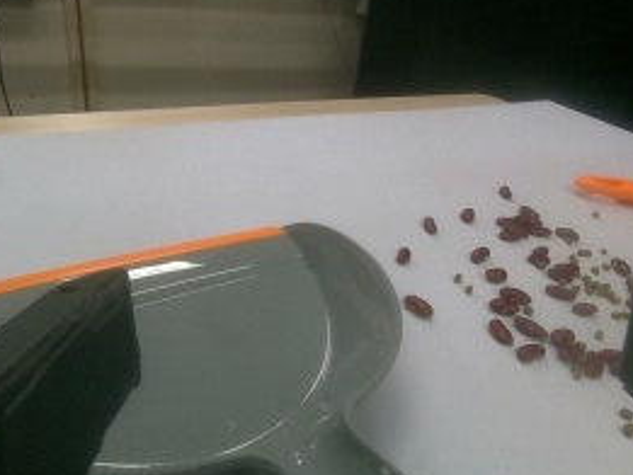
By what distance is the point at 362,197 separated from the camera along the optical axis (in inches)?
14.27

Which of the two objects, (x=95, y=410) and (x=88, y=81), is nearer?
(x=95, y=410)

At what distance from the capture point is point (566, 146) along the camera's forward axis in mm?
528

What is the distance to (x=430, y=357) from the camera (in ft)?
0.754

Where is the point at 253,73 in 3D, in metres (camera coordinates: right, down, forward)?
(-0.192, -0.501, 1.634)

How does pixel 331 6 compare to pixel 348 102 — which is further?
pixel 331 6

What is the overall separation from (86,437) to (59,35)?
1454mm

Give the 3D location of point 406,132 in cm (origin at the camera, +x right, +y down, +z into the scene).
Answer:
(8.4, -9.8, 49.2)

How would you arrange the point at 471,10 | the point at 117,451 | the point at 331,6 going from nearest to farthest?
1. the point at 117,451
2. the point at 471,10
3. the point at 331,6

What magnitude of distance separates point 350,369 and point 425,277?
0.292ft

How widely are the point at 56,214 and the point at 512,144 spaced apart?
409 mm

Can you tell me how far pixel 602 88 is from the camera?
39.63 inches

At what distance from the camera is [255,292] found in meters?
0.248

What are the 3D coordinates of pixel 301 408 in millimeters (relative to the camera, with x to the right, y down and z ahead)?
(-5, 64, 195)

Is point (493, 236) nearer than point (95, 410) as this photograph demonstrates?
No

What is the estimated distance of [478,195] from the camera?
0.394m

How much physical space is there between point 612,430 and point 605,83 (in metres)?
0.977

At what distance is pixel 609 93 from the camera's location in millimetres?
988

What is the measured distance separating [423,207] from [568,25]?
0.977m

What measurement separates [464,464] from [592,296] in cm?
15.7

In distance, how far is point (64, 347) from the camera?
68 mm

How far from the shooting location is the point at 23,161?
1.102 feet

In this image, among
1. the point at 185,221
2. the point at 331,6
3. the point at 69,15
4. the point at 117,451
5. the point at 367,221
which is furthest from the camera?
the point at 331,6
